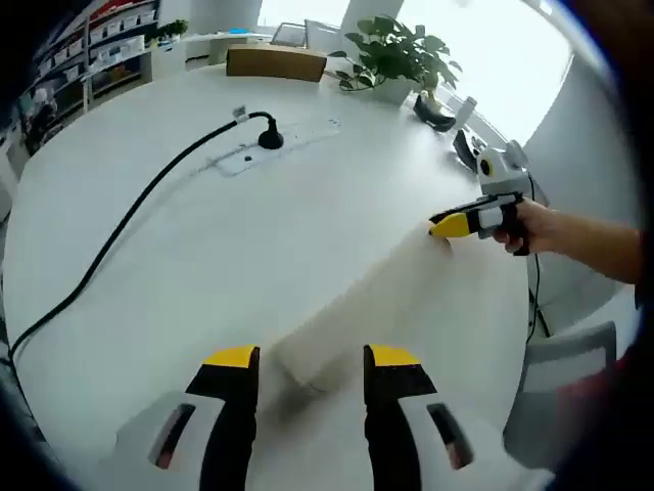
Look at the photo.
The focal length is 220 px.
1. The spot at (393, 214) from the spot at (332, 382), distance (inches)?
8.7 inches.
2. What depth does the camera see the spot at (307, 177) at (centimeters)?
26.9 centimeters.
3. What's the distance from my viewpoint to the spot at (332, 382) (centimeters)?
15.3 centimeters.
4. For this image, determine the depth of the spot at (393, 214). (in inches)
11.1 inches.
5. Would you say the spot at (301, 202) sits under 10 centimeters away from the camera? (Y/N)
N.
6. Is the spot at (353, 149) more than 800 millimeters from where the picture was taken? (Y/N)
N.
